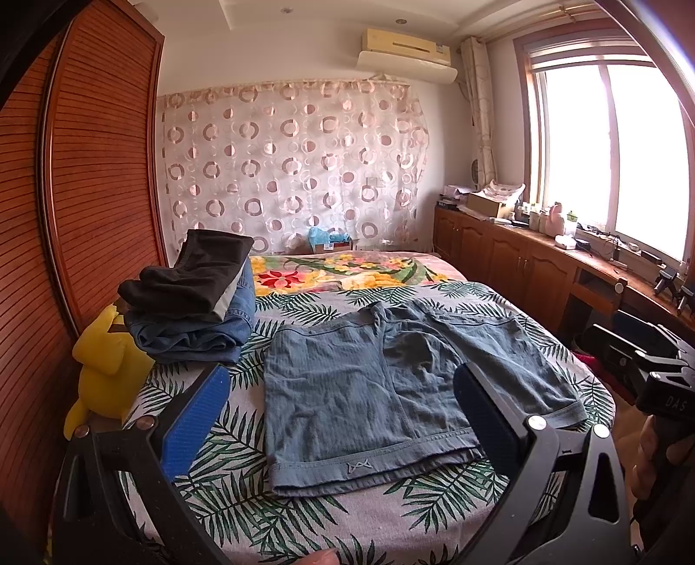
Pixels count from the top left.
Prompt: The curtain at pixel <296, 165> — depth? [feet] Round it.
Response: 6

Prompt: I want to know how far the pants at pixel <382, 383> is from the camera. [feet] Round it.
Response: 1

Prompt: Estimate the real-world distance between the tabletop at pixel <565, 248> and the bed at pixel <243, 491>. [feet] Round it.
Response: 6

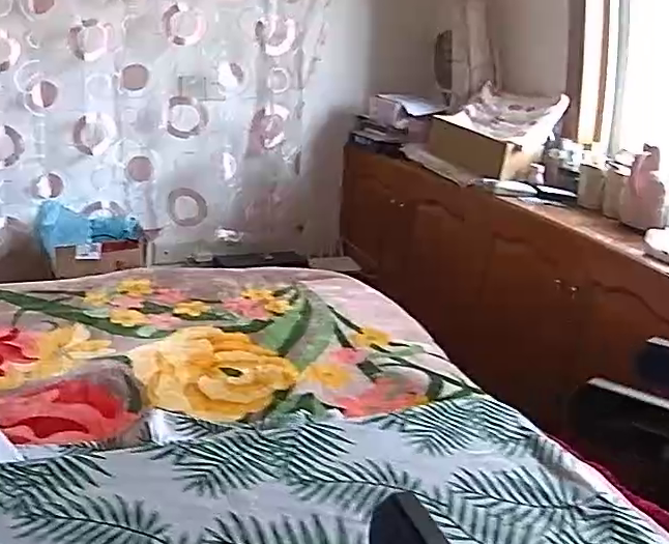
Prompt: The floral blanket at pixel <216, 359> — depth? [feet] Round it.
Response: 4

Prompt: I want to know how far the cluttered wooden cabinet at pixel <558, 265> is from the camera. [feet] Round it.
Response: 6

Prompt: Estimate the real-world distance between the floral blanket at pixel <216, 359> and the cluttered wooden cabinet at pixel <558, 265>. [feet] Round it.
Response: 3

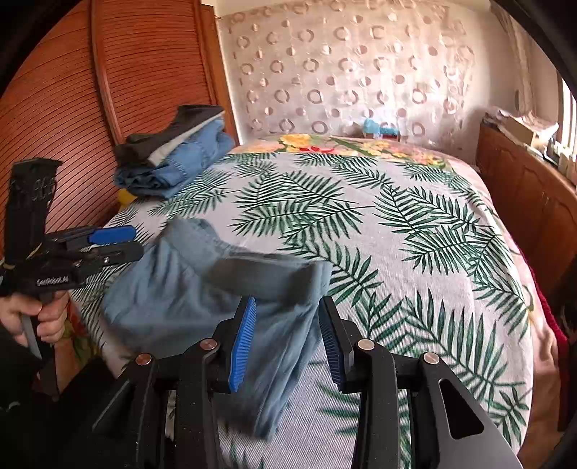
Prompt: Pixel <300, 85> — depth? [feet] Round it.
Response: 6

